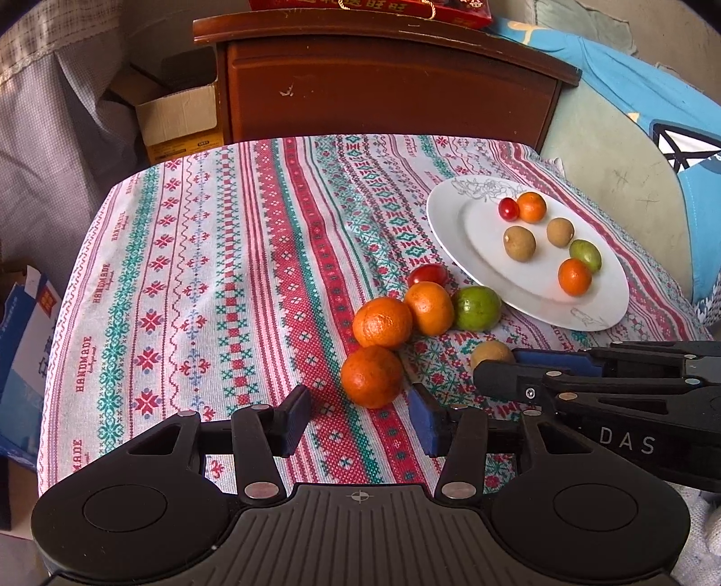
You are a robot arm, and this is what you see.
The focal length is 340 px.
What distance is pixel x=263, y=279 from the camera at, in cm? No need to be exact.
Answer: around 22 cm
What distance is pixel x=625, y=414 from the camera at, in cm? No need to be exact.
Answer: around 8 cm
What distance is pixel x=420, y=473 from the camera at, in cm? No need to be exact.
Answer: around 15 cm
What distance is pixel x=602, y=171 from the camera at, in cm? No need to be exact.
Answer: around 34 cm
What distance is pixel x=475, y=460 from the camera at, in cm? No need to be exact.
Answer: around 7 cm
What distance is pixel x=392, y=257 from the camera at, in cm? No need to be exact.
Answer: around 24 cm
